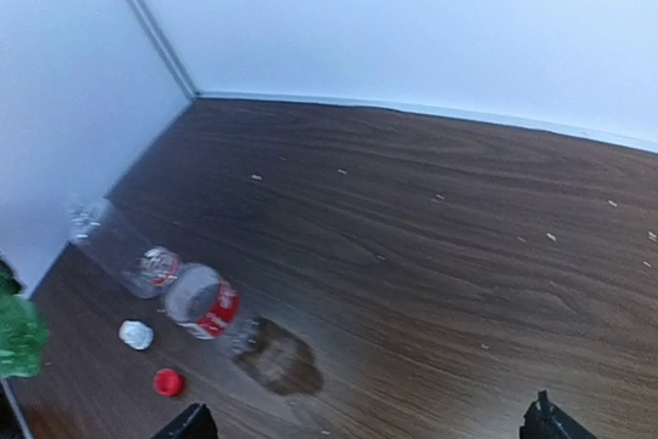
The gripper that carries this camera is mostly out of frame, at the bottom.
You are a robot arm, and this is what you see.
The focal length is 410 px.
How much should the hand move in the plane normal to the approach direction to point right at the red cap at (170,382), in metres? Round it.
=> Go 0.22 m left and 0.25 m down.
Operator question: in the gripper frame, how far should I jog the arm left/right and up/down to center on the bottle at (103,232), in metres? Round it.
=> Move 0.31 m left and 0.10 m down.
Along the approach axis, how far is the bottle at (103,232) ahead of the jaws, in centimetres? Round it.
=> 31 cm or so.
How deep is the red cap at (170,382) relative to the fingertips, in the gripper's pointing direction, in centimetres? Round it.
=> The red cap at (170,382) is 23 cm ahead.
